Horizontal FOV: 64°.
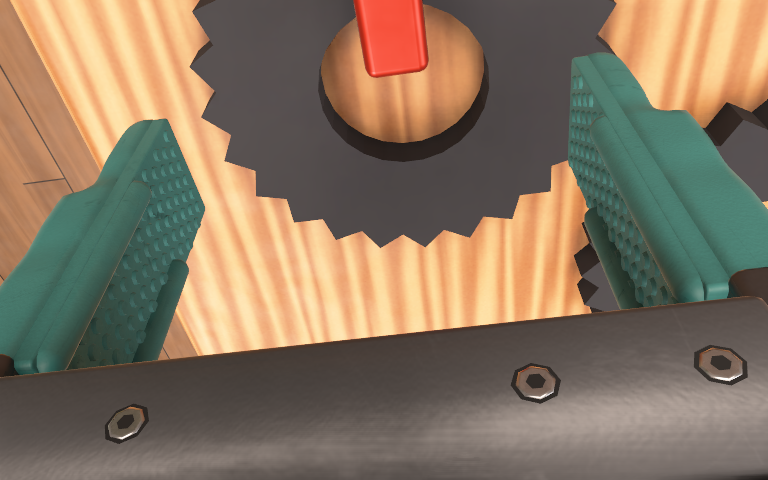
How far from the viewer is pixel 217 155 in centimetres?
31.9

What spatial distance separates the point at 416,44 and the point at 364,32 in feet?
0.06

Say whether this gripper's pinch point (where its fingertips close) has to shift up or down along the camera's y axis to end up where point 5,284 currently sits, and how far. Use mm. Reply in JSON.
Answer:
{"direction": "down", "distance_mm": 33}

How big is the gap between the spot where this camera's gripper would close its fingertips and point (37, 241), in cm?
7.6

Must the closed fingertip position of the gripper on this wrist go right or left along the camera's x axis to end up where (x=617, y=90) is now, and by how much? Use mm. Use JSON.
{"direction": "right", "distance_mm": 49}

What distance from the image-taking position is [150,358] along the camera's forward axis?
0.12 meters

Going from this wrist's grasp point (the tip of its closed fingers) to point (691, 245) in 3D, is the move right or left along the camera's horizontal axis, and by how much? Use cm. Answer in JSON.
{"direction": "right", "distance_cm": 4.6}

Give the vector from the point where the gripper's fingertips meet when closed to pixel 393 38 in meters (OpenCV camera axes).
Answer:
(0.006, -0.047, 0.067)

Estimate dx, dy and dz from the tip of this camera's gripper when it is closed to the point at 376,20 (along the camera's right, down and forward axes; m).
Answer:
(0.000, -0.052, 0.063)

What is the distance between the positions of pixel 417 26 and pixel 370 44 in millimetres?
18

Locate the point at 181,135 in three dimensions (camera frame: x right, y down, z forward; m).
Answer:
(-0.103, -0.053, 0.312)

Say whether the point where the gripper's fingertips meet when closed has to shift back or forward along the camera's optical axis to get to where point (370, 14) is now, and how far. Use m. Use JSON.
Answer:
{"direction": "forward", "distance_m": 0.062}

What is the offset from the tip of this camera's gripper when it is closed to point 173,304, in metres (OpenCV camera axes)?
(-0.043, 0.039, -0.020)

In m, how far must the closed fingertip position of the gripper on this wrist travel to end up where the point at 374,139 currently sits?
0.16

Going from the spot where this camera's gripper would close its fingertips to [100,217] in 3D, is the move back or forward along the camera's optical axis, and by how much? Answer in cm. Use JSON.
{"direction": "back", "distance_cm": 3.4}

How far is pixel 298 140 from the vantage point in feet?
0.96

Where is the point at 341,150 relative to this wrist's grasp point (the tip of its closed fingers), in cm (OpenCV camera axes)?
(-1.8, -1.8, 14.5)

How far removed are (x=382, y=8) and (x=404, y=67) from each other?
23mm

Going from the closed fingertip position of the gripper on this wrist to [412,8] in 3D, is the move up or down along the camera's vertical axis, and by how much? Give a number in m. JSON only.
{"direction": "up", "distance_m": 0.055}

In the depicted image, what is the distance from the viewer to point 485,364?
64mm
